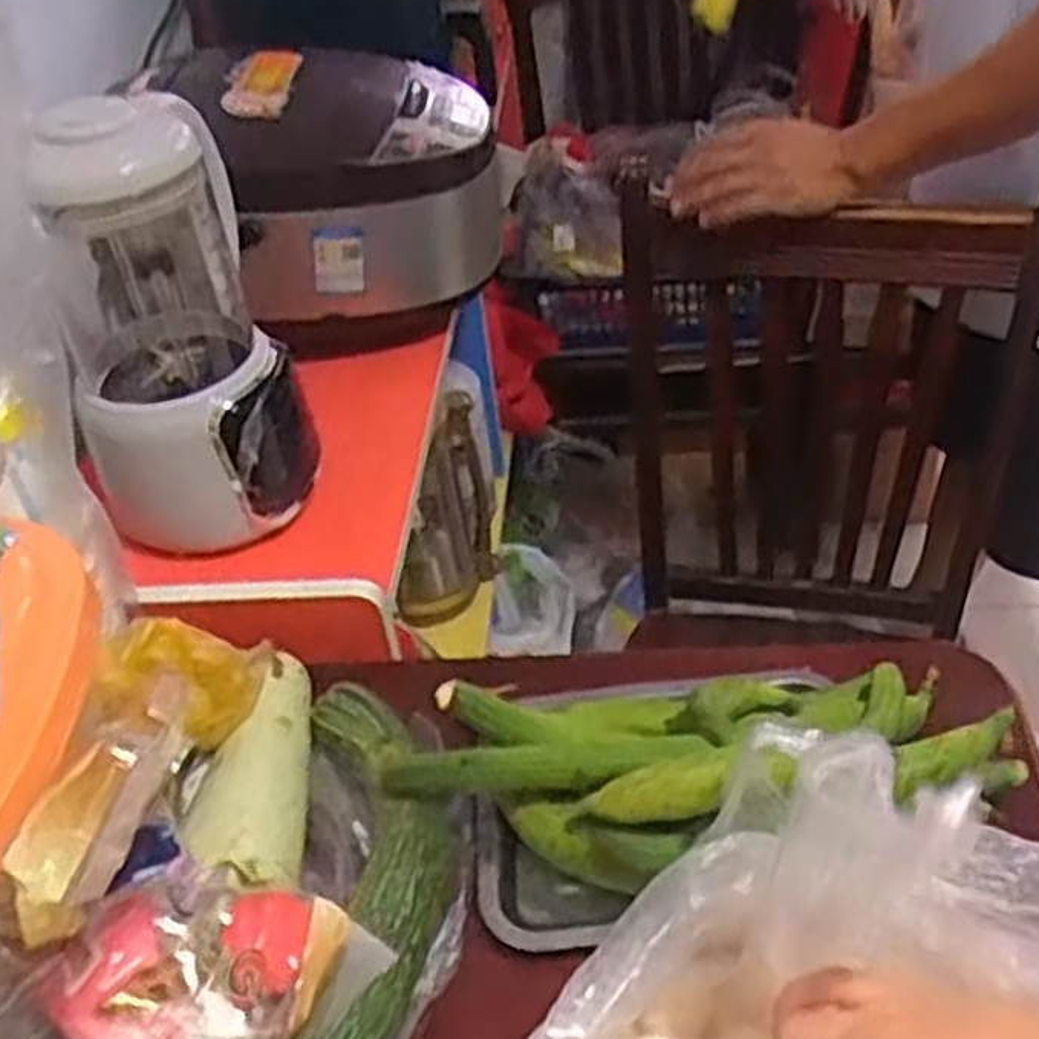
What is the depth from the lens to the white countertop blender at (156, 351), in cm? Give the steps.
Edge pixels: (86, 96), (237, 548)
True size across the line of sight ≈ 35.2 cm
Apparent size = √((237 − 86)² + (548 − 96)²) = 477 px
Focal length ≈ 1150 px
Depth = focal length × true size / apparent size = 1150 × 35.2 / 477 = 84.9 cm
